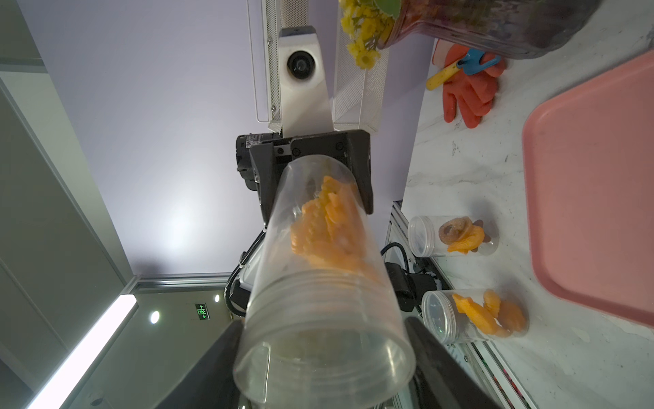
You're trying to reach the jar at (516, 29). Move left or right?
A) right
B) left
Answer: A
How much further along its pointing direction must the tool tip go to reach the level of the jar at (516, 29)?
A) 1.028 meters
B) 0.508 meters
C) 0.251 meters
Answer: C
